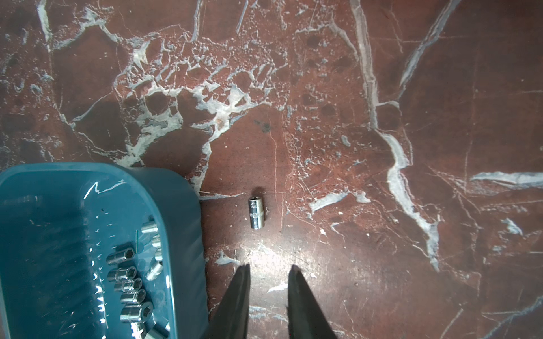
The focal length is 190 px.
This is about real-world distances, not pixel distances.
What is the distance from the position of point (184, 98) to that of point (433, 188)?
22.5 centimetres

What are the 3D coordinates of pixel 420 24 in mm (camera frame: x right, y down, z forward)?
(113, -97, 140)

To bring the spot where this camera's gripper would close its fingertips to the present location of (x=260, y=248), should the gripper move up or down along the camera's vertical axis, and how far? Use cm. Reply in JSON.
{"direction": "down", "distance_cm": 2.2}

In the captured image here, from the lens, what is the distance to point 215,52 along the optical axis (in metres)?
0.170

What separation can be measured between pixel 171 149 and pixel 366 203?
18.6 cm

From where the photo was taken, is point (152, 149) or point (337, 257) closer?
point (337, 257)

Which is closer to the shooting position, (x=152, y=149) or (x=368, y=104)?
(x=368, y=104)

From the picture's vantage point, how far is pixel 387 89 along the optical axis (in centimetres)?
14.8

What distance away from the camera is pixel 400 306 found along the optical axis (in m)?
0.164

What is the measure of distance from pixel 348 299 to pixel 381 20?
0.713ft

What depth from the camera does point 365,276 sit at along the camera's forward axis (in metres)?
0.167

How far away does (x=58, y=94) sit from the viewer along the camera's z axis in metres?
0.207

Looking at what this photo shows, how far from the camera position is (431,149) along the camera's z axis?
147 millimetres

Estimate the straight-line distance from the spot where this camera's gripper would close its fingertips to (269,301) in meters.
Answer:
0.117

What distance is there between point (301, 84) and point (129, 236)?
0.226 m

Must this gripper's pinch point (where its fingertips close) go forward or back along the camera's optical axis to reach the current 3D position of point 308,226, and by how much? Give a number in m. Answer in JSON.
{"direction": "forward", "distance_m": 0.076}

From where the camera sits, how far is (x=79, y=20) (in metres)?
0.192

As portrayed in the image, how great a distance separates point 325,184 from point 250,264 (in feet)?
0.334

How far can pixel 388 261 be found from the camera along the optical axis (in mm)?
162

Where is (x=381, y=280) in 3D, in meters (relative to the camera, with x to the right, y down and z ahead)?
(0.100, 0.092, 0.165)

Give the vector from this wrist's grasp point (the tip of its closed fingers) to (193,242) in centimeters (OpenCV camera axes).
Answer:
(-6.3, 0.9, 6.5)

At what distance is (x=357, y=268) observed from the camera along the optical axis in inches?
6.60

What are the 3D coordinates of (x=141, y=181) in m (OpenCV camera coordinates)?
(-0.083, 0.009, 0.127)

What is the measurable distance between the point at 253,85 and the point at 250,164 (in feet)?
0.212

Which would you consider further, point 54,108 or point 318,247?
point 54,108
